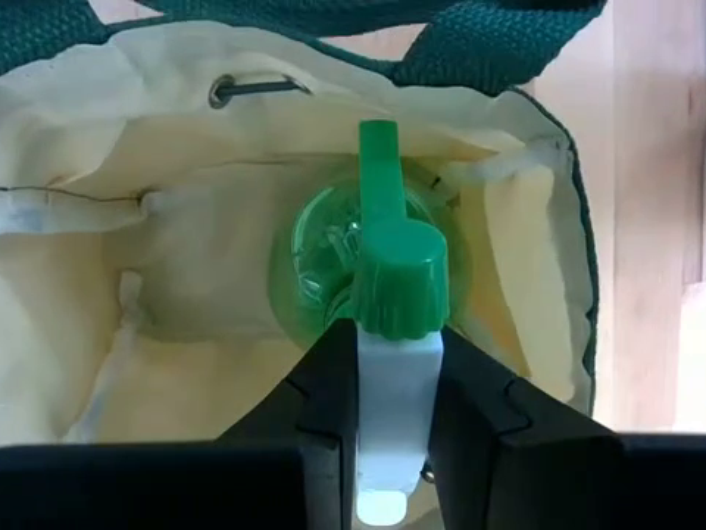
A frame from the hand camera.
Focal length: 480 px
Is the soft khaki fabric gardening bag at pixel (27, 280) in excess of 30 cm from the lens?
No.
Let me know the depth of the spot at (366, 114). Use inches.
5.6 in.
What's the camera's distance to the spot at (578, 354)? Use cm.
13.2 cm.
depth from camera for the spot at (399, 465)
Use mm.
95 mm.
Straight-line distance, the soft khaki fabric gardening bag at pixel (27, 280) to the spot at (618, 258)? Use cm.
29.2 cm.
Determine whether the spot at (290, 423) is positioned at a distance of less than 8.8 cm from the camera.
Yes.
